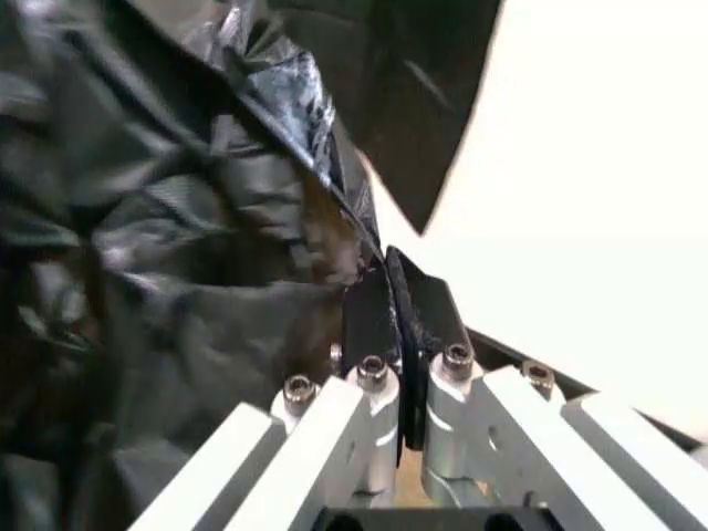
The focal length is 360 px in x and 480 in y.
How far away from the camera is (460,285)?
1.555ft

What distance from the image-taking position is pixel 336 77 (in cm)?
37.5

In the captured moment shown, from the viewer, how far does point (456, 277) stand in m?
0.471

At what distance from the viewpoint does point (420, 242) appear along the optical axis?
46.8 centimetres

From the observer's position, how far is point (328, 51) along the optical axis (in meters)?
0.362

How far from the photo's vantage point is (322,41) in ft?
1.174

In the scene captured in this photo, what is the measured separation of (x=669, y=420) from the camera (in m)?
0.458
